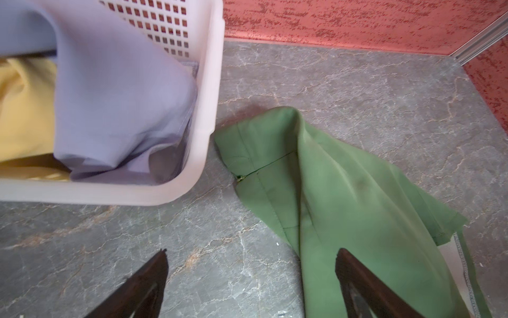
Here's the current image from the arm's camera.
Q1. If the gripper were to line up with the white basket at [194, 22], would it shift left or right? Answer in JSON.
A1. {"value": "left"}

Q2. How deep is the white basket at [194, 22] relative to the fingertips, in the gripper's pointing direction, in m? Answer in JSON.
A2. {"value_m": 0.241}

